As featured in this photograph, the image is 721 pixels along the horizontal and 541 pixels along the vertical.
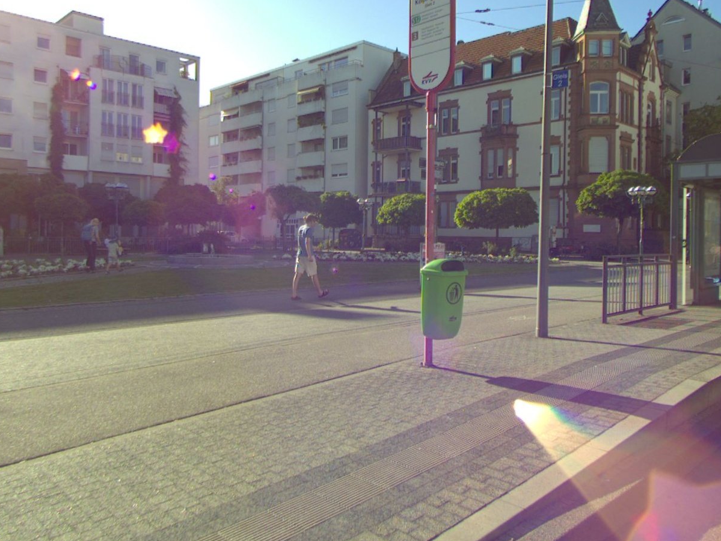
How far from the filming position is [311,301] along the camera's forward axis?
12.7 m

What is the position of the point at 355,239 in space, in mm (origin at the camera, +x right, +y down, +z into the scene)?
(-574, -2607, 51871)

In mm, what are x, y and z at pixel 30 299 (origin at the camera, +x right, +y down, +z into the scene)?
(-6701, 579, 11518)

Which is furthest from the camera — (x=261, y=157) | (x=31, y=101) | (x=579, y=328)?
(x=261, y=157)

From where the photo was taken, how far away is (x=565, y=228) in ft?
151

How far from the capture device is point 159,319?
388 inches

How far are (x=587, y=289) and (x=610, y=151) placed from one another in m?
32.1

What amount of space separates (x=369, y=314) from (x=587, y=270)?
17.1 meters

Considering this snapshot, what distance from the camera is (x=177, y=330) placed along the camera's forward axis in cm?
848

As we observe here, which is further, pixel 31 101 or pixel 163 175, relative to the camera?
pixel 163 175

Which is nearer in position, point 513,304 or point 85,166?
point 513,304

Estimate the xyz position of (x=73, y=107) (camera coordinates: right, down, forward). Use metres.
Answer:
(-25.69, -14.01, 50.28)

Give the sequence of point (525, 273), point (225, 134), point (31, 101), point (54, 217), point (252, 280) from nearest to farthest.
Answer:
point (252, 280) < point (525, 273) < point (54, 217) < point (31, 101) < point (225, 134)

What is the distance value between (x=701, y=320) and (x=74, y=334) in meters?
8.76

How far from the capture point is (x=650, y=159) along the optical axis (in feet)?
163

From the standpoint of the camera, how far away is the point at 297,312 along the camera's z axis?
10668mm

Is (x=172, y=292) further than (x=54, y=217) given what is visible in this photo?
No

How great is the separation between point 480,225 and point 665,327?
4323 cm

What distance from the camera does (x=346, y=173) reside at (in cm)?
6106

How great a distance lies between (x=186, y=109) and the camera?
56996 millimetres

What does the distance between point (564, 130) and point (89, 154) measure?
127 ft

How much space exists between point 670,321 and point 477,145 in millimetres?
43399

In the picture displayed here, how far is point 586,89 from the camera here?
4410 centimetres
